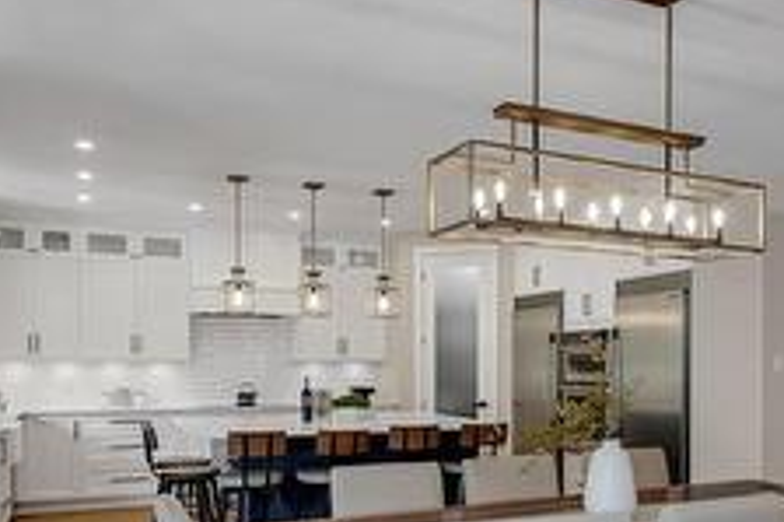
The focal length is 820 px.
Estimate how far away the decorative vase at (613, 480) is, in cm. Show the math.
Edge pixels: (610, 437), (610, 513)
True span ≈ 25.0 cm
Apparent span = 513 − 437 = 76 px
Depth = focal length × true span ÷ apparent span = 820 × 25.0 ÷ 76 = 269.7 cm
